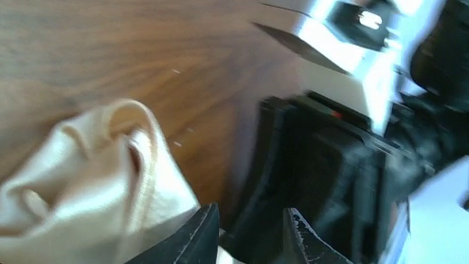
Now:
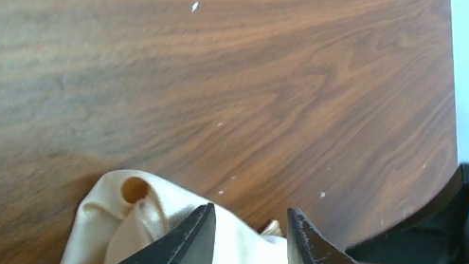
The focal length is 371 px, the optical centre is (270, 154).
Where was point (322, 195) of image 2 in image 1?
hidden
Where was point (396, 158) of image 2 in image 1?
hidden
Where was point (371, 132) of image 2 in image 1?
hidden
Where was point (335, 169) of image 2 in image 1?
hidden
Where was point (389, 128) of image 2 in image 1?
hidden
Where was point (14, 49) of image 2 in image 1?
out of view
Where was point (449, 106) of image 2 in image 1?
hidden
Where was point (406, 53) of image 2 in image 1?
hidden
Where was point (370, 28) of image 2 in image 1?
out of view
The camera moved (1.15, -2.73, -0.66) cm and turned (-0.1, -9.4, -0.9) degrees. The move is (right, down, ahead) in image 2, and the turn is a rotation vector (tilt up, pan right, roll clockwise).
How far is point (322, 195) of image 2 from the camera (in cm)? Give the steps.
Match in image 1: hidden, so can't triangulate
Depth ≈ 28.7 cm
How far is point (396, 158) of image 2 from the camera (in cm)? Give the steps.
Match in image 1: hidden, so can't triangulate
Depth ≈ 39.2 cm
